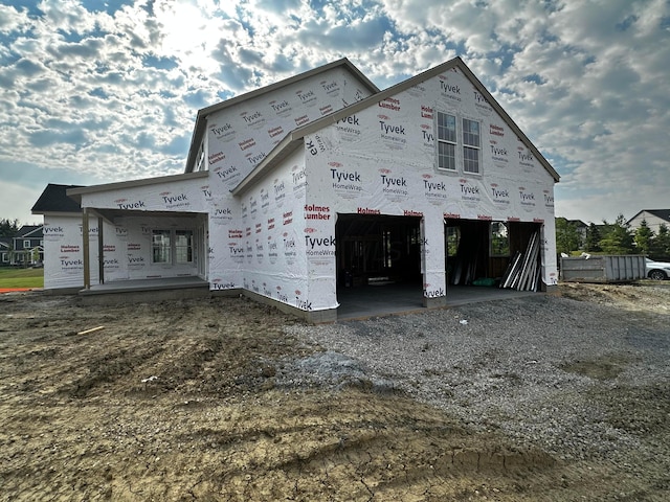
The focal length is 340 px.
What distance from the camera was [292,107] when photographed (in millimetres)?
13336

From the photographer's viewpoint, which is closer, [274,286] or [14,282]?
[274,286]

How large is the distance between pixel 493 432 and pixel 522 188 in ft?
34.0

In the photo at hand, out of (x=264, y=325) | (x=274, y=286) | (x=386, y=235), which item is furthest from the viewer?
(x=386, y=235)

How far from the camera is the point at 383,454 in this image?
9.09ft

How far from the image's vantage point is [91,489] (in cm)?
229

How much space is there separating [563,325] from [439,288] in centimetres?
300

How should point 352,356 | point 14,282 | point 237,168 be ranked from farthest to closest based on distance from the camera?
point 14,282 > point 237,168 > point 352,356

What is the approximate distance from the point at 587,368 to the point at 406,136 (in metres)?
6.44

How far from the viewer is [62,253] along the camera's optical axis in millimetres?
14789

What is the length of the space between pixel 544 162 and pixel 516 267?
400 cm

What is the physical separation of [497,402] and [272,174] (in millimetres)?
7436

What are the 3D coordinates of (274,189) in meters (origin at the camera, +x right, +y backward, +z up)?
(-1.61, -9.09, 1.64)

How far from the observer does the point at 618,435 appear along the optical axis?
331 centimetres

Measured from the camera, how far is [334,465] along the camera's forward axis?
2.59m

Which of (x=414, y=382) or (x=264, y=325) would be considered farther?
(x=264, y=325)

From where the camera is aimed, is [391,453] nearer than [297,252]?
Yes

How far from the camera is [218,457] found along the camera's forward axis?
2658 mm

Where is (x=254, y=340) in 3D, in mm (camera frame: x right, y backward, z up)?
(-1485, -6289, -1660)

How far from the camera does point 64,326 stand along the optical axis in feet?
25.6

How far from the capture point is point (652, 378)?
4832 millimetres

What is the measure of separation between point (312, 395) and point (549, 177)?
12.4 meters

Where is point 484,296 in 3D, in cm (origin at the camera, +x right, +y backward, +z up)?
(487, -1107, -149)
